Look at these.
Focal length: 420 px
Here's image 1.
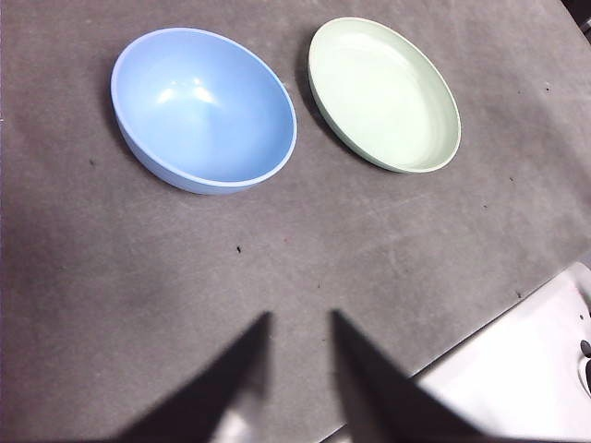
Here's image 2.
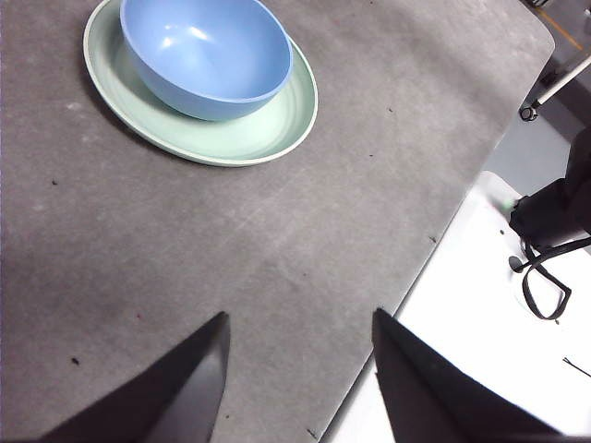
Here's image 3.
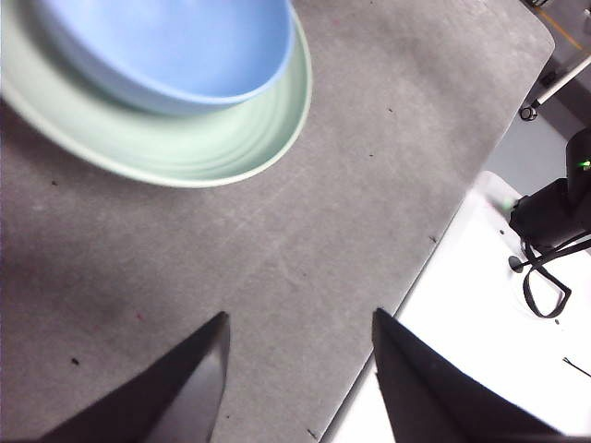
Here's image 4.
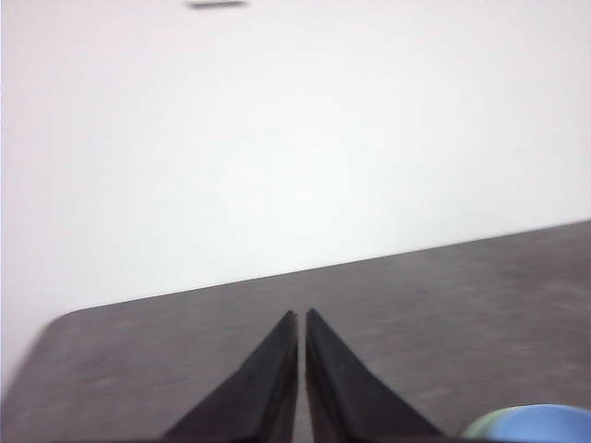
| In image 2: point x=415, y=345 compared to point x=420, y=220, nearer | Point x=415, y=345 |
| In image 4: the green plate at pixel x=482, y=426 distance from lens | 41 centimetres |
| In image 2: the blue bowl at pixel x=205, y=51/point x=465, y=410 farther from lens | The blue bowl at pixel x=205, y=51 |
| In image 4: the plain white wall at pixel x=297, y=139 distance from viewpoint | 70 centimetres |
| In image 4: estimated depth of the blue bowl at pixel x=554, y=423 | 38 centimetres |
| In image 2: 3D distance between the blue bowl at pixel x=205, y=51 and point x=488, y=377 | 40 centimetres |
